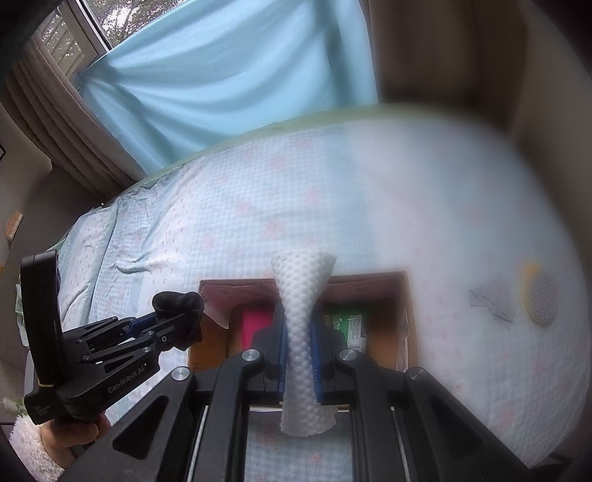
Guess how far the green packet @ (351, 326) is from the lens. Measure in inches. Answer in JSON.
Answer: {"answer_in": 12.3}
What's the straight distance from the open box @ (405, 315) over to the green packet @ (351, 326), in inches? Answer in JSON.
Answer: {"answer_in": 3.4}
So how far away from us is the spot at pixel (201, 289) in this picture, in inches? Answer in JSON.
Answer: {"answer_in": 13.6}
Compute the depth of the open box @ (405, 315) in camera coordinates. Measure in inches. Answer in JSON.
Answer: {"answer_in": 10.0}
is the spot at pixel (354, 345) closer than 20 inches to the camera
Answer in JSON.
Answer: {"answer": true}
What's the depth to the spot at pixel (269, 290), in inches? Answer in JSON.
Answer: {"answer_in": 13.7}
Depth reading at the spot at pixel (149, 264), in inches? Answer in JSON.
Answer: {"answer_in": 21.9}
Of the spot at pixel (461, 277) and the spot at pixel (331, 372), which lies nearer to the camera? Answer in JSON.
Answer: {"answer": "spot at pixel (331, 372)"}
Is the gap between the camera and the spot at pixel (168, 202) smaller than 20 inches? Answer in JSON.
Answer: {"answer": false}
